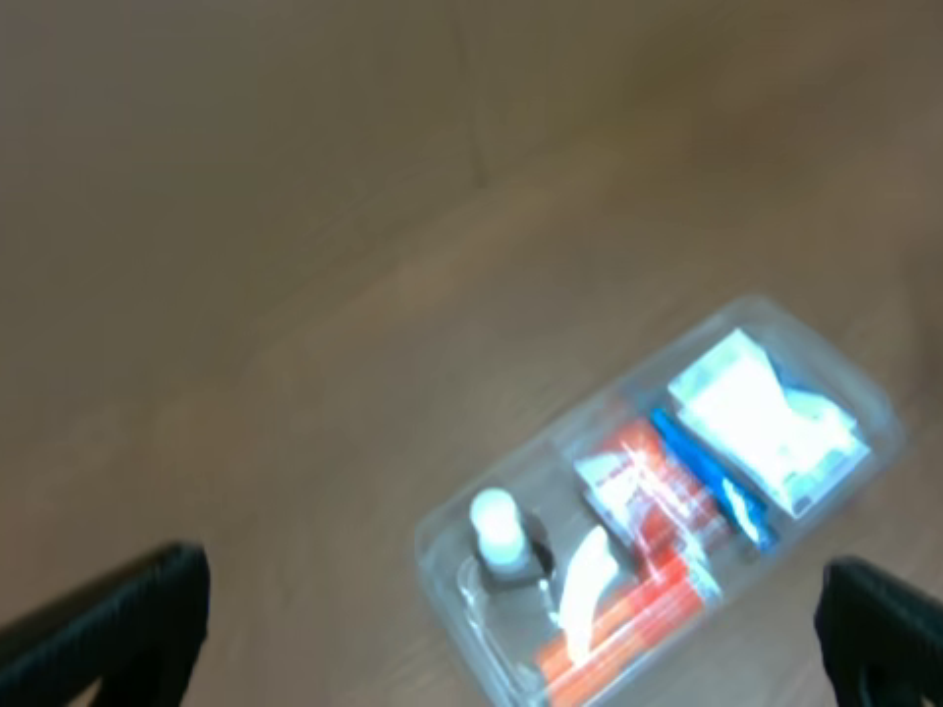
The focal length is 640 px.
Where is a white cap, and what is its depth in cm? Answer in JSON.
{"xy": [494, 509], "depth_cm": 39.8}
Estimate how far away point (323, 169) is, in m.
0.568
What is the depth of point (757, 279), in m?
0.611
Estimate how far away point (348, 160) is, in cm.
57.7
